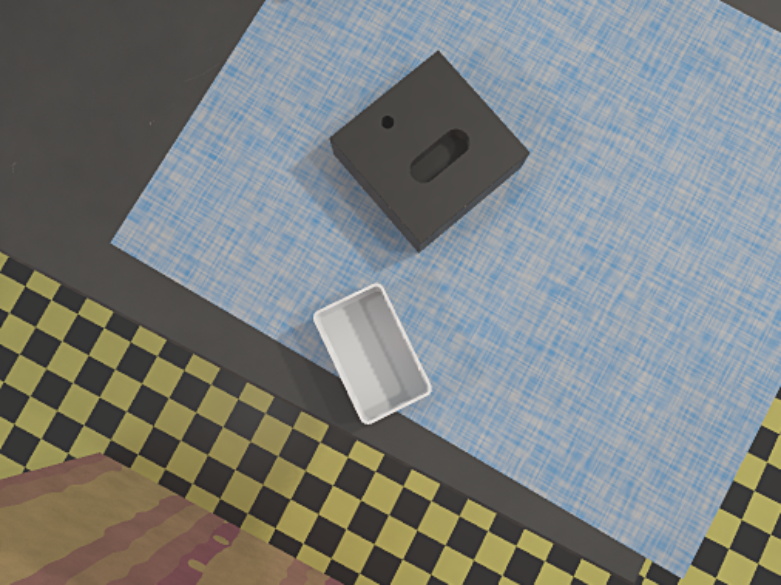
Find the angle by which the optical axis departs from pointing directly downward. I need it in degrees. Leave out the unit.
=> 7
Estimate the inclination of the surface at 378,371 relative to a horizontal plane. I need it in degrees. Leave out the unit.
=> 0
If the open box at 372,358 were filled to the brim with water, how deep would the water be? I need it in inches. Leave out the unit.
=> 1
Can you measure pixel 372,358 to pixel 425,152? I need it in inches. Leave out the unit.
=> 5
